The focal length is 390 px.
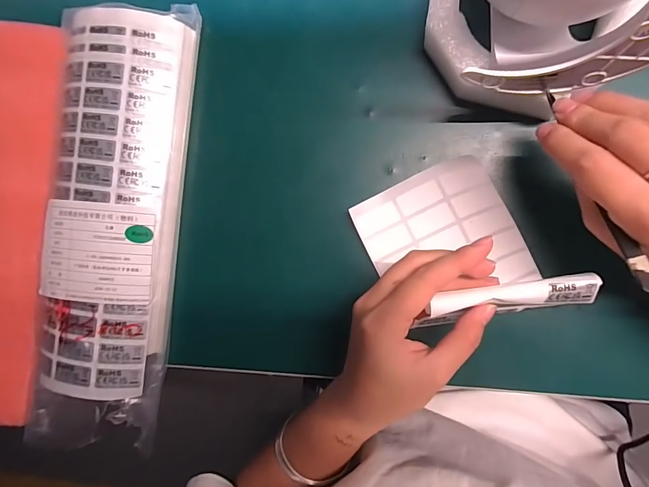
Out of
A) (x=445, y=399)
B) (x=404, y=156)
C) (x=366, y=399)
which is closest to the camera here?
(x=366, y=399)

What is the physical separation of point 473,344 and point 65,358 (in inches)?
11.70

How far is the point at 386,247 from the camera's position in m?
0.289

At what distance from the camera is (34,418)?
33.5 cm

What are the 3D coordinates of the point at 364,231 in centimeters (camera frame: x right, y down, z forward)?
(3.1, -0.9, 28.8)

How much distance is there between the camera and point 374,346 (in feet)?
0.718

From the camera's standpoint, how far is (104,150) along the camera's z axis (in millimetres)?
304

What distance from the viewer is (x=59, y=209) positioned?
12.17 inches

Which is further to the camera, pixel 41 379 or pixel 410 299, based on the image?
pixel 41 379

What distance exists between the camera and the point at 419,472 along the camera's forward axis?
0.263 meters

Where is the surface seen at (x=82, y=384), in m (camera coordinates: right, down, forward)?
(-0.183, 0.107, 0.311)

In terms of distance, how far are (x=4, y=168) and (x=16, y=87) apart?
69 millimetres

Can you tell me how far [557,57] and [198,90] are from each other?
0.259 meters

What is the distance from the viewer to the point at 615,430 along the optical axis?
1.311 feet

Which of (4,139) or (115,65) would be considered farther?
(4,139)

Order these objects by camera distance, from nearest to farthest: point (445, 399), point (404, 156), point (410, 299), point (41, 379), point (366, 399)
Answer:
point (410, 299) → point (366, 399) → point (404, 156) → point (41, 379) → point (445, 399)

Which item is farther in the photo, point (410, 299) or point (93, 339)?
point (93, 339)

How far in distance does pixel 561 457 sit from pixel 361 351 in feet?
0.850

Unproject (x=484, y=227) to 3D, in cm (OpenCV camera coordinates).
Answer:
(11.6, -1.2, 27.0)

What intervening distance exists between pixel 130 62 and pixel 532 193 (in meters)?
0.311

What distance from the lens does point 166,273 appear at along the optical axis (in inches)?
12.63

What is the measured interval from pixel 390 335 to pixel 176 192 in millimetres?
207

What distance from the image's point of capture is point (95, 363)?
307 millimetres
